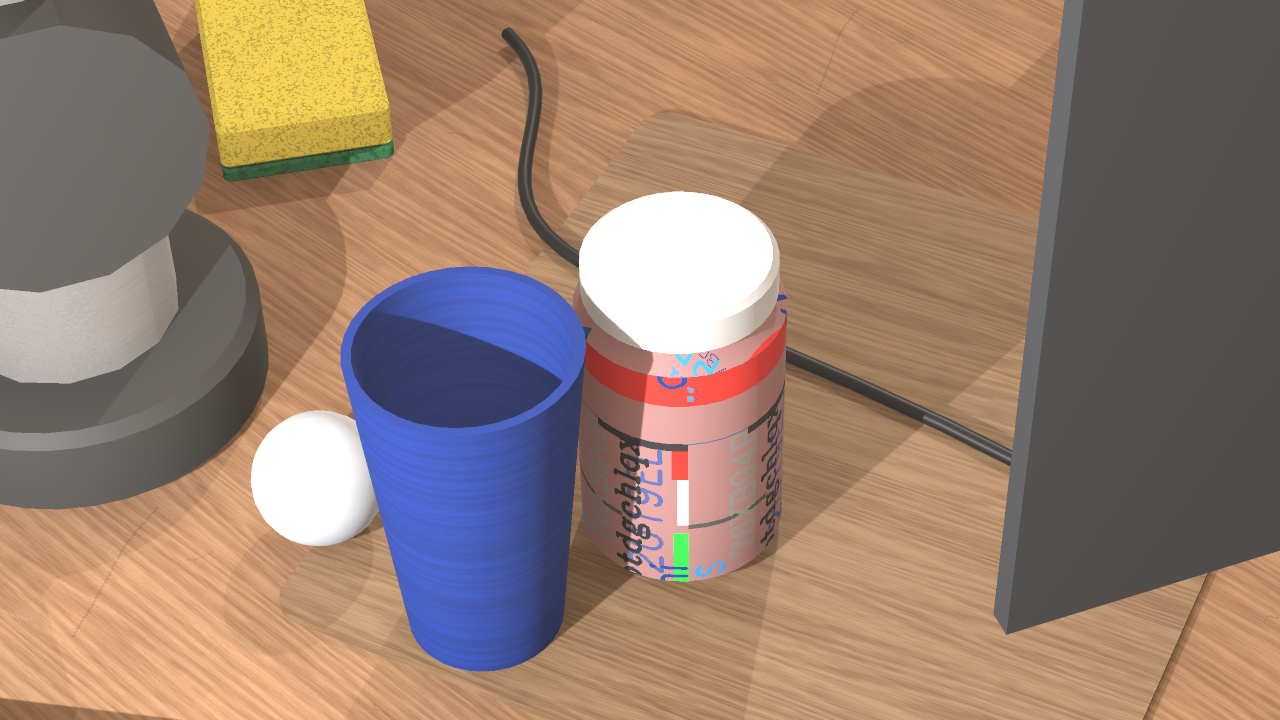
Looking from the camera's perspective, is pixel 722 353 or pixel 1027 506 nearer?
pixel 1027 506

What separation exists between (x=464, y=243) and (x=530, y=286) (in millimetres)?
193

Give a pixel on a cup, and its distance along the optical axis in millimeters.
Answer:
(479, 483), 729 millimeters

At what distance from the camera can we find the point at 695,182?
0.963 metres

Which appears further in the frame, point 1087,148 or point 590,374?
point 590,374

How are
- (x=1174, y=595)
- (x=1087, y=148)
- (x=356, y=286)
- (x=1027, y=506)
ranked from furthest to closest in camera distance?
(x=356, y=286) → (x=1174, y=595) → (x=1027, y=506) → (x=1087, y=148)

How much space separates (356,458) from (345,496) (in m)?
0.012

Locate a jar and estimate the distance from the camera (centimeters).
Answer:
(681,385), 75.6 centimeters

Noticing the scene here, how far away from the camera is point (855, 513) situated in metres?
0.842

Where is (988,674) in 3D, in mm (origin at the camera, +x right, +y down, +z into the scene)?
(106, 95, 794)

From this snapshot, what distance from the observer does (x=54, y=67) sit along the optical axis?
74.6 cm

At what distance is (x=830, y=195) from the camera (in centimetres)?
95.6

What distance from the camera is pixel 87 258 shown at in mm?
795

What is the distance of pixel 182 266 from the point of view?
886 millimetres

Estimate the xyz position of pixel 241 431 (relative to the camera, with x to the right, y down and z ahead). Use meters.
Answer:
(-0.133, 0.024, 0.878)

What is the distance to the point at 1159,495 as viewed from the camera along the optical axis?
696 mm

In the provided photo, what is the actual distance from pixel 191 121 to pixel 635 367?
5.98 inches

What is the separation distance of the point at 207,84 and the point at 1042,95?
322 mm

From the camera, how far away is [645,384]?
75.8 cm
